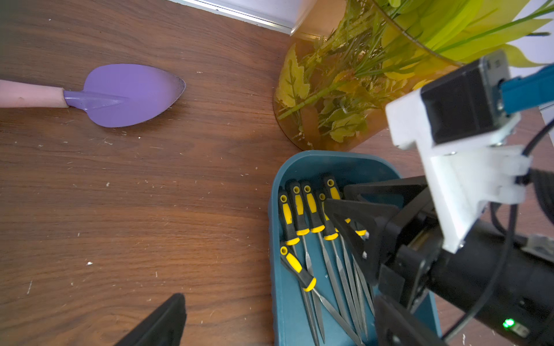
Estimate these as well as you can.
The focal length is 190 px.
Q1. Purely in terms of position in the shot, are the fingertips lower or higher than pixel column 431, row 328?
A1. The fingertips are higher in the shot.

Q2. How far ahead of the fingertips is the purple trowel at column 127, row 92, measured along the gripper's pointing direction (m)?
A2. The purple trowel at column 127, row 92: 0.180 metres.

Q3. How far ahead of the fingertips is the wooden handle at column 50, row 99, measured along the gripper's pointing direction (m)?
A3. The wooden handle at column 50, row 99: 0.145 metres.

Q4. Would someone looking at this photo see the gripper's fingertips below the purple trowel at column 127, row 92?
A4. Yep.

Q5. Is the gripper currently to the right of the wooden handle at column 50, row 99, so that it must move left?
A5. Yep.

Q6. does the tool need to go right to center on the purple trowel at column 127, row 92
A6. Nope.

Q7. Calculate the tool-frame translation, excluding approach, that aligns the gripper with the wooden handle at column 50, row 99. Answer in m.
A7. It's 0.222 metres left and 0.075 metres up.

